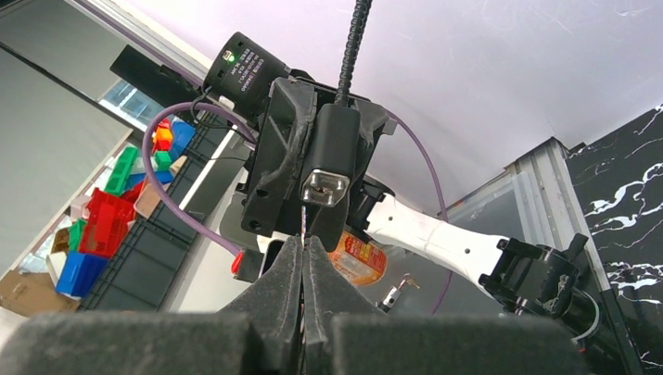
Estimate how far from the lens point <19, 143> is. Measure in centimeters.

Close to 233.9 centimeters.

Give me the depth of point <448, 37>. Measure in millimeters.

608 millimeters or so.

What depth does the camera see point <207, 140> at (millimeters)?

Roughly 2856 millimeters from the viewpoint.

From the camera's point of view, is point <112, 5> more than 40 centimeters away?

Yes.

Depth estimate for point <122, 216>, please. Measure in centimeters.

I'd say 220.9 centimeters.

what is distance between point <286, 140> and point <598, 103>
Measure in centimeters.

About 61.4 centimeters, straight-line.

